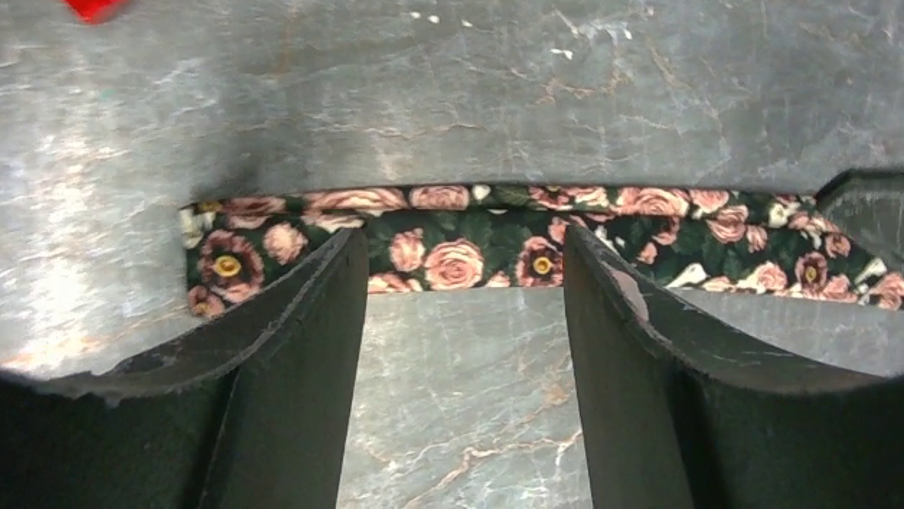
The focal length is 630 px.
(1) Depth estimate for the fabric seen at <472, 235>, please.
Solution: 24.2 centimeters.
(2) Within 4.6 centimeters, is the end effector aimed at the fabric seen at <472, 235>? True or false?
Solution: False.
